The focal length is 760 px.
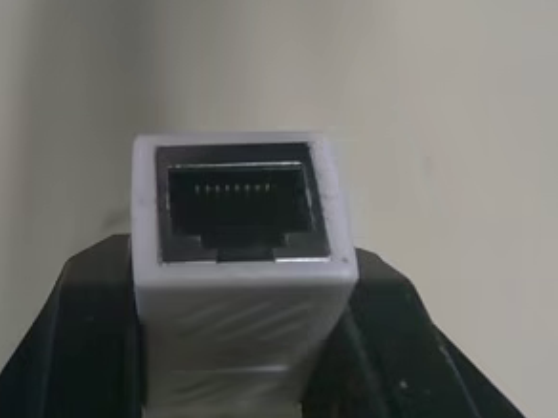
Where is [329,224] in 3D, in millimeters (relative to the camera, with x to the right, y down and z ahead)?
(5, 1, 76)

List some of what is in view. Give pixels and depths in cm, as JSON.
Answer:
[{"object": "white coupler", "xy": [236, 229], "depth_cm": 7.4}]

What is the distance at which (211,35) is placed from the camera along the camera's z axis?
0.15 meters

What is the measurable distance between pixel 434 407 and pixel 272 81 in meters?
0.09

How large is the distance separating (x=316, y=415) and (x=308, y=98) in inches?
2.90

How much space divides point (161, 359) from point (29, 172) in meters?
0.06

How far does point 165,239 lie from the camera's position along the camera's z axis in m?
0.07

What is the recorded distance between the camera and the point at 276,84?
0.14m

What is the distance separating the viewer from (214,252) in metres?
0.07

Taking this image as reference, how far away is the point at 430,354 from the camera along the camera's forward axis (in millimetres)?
72

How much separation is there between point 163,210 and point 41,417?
23 mm

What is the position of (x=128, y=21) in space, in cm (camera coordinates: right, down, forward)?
(-3.0, -3.8, 15.0)

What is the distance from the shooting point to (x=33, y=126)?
132 millimetres

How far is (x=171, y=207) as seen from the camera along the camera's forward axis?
0.07 m

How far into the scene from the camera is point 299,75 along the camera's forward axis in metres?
0.15
